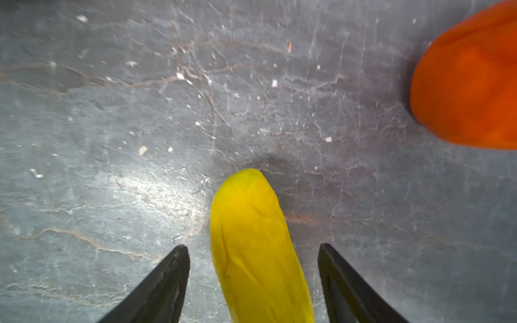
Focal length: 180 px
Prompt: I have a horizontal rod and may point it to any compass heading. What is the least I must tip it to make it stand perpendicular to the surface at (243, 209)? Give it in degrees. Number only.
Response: 72

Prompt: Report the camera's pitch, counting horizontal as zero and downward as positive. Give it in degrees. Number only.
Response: 83

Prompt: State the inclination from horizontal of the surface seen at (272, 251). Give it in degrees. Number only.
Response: 31

